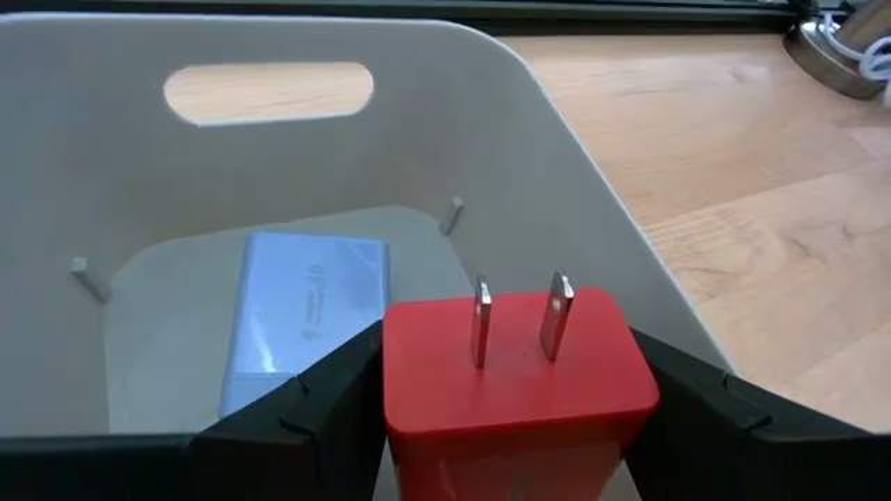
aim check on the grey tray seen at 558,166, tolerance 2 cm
No.

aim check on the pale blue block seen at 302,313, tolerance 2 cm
No.

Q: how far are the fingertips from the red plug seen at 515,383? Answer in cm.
3.4 cm.

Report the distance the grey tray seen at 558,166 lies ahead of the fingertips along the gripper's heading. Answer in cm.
3.9 cm.

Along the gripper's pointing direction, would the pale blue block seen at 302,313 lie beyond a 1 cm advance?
Yes.

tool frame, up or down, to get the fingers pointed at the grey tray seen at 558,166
Up.

